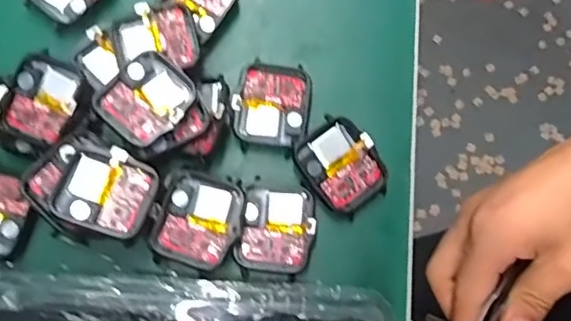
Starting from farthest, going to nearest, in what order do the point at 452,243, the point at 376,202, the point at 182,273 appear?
the point at 452,243 → the point at 376,202 → the point at 182,273

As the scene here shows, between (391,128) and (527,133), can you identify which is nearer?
(391,128)

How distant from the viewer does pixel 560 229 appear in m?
0.27

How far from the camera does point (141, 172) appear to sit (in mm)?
257

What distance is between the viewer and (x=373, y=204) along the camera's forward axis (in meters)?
0.28

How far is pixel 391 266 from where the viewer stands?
0.899 ft

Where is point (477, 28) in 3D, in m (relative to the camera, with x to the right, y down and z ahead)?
(0.373, -0.256, 1.070)

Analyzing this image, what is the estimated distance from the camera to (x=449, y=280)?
1.047 feet

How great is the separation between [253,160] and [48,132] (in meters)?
0.10

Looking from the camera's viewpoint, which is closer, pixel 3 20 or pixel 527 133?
pixel 3 20

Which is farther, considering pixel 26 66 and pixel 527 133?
pixel 527 133

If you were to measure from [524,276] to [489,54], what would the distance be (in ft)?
2.80

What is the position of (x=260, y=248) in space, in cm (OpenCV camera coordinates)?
(-1.2, 4.2, 26.4)

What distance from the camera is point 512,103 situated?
1034mm

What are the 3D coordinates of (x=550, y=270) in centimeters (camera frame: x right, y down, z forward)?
(13.8, 5.7, 28.6)

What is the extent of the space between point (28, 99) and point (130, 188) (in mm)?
73

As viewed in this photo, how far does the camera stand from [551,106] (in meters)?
1.03

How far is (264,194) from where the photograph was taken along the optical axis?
275 millimetres

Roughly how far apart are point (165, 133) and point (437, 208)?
789 mm

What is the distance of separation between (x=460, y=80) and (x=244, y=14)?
0.82 meters

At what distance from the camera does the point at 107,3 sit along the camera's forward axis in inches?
11.84

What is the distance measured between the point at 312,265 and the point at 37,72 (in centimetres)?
16.7

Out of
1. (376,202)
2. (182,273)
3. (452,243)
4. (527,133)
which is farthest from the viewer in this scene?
(527,133)
